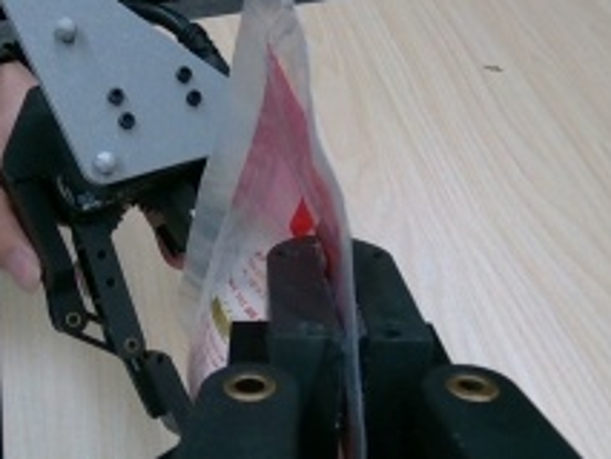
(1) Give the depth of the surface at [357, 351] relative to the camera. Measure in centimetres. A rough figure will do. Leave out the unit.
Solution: 8
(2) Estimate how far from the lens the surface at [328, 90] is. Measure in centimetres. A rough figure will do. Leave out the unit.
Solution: 47
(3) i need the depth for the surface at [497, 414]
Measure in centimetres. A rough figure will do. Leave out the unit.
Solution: 7
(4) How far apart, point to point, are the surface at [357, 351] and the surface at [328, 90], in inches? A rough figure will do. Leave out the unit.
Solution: 16
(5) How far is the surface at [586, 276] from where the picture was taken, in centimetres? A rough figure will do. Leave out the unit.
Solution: 40
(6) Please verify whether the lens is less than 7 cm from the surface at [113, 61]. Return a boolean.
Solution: false
